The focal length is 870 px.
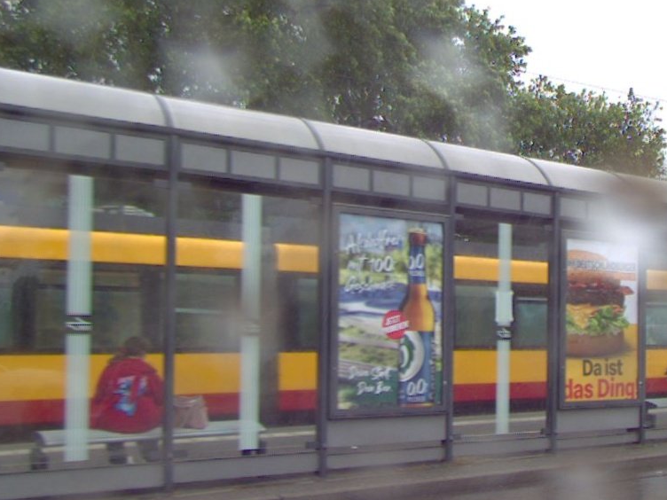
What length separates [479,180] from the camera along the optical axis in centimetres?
879

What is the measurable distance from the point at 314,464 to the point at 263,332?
707cm

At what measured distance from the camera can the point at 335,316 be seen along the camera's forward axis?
312 inches

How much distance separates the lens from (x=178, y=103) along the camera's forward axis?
770 cm

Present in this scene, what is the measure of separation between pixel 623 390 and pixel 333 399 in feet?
12.3

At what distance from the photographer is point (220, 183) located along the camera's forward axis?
939cm

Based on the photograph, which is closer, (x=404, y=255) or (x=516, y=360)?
(x=404, y=255)

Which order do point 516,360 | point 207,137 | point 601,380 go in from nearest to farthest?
point 207,137 → point 601,380 → point 516,360

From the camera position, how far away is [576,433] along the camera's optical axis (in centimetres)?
927

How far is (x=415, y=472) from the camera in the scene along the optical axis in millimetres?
7686

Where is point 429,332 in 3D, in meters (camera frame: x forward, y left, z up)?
(8.39, -0.94, -0.77)

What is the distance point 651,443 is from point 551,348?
1571mm

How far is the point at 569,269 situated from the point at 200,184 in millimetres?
3999

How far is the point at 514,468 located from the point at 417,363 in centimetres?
132

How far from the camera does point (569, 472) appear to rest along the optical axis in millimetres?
8401

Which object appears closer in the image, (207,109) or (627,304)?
(207,109)

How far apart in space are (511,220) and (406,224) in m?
2.80

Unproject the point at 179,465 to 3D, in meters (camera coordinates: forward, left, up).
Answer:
(7.19, 1.24, -1.69)

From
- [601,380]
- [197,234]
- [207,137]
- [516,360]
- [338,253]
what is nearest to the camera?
[207,137]

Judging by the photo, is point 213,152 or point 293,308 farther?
point 293,308

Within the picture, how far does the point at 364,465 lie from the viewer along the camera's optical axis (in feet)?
25.6

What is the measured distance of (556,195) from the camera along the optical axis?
9.32m

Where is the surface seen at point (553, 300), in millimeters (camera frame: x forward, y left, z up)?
(9136, -2359, -514)
